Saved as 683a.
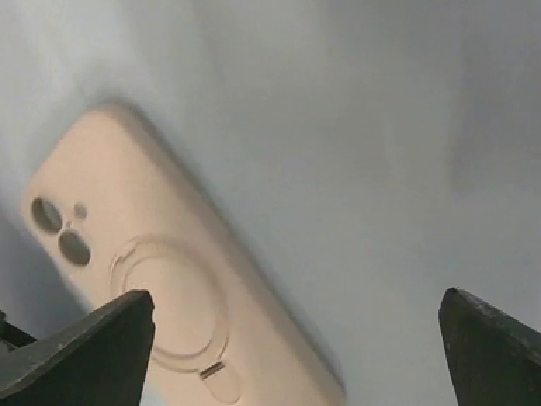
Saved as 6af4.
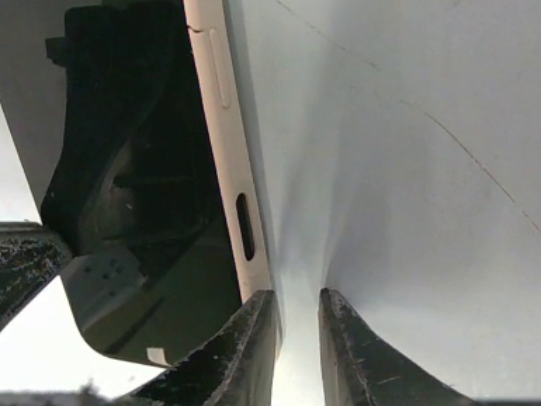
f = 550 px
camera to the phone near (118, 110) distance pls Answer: It's about 6.2 in away.
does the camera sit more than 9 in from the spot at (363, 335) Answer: no
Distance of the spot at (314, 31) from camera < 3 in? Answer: no
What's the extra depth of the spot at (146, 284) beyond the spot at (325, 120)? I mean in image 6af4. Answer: My estimate is 1.8 in.
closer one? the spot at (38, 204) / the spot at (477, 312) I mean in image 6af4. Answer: the spot at (477, 312)
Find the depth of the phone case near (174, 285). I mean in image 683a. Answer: 8.8 in.
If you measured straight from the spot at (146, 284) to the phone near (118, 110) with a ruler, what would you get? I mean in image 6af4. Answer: About 2.2 in, straight-line.
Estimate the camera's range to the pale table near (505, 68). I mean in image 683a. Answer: Around 5.9 in.
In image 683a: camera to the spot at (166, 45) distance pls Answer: Roughly 7.8 in from the viewpoint.
